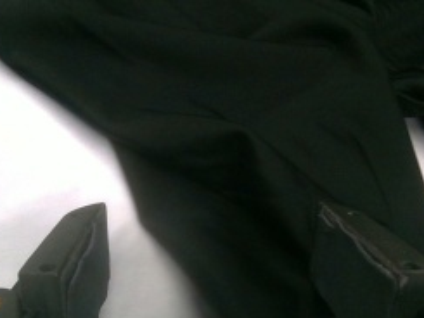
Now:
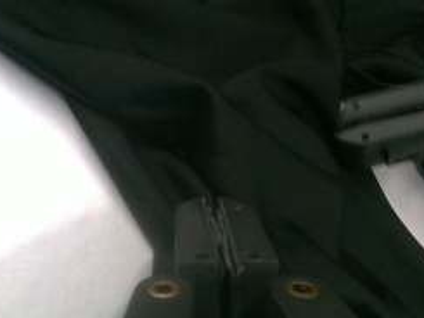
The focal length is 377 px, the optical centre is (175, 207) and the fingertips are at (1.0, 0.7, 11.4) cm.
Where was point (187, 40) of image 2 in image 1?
[231, 83]
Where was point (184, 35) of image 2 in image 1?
[228, 78]
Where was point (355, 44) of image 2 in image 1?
[391, 64]
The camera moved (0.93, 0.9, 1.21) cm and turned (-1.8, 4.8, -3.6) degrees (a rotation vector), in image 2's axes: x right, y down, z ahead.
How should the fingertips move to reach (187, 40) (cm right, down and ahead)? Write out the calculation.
Same point in image 1: (231, 83)
Lens distortion: small
Corrected for the turn = (231, 83) rotated by (1.8, -4.8, 3.6) degrees = (208, 74)
Shift in y = 74 − 40 = 34 px
Pixels from centre = 74 − 207 = -133 px
Depth = (focal length × move down − pixels from centre × move ahead) ÷ shift = (377 × 0.9 − (-133) × 1.21) ÷ 34 = (339.3 − (-160.93)) ÷ 34 = 500.23 ÷ 34 = 14.7 cm
Right of the camera = (x − centre x) × depth ÷ focal length = (187 − 175) × 14.7 ÷ 377 = 0.5 cm
Down from the camera = (y − centre y) × depth ÷ focal length = (40 − 207) × 14.7 ÷ 377 = -6.5 cm
From the fingertips = (right, down, depth) − fingertips = (0.5, -6.5, 14.7) − (1.0, 0.7, 11.4) = (-0.5, -7.2, 3.3) cm
Between the fingers? no
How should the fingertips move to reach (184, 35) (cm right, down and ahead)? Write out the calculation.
Same point in image 1: (228, 78)
Lens distortion: small
Corrected for the turn = (228, 78) rotated by (1.8, -4.8, 3.6) degrees = (205, 68)
Shift in y = 68 − 35 = 33 px
Pixels from centre = 68 − 207 = -139 px
Depth = (focal length × move down − pixels from centre × move ahead) ÷ shift = (377 × 0.9 − (-139) × 1.21) ÷ 33 = (339.3 − (-168.19)) ÷ 33 = 507.49 ÷ 33 = 15.4 cm
Right of the camera = (x − centre x) × depth ÷ focal length = (184 − 175) × 15.4 ÷ 377 = 0.4 cm
Down from the camera = (y − centre y) × depth ÷ focal length = (35 − 207) × 15.4 ÷ 377 = -7.0 cm
From the fingertips = (right, down, depth) − fingertips = (0.4, -7.0, 15.4) − (1.0, 0.7, 11.4) = (-0.6, -7.7, 4.0) cm
Between the fingers? no
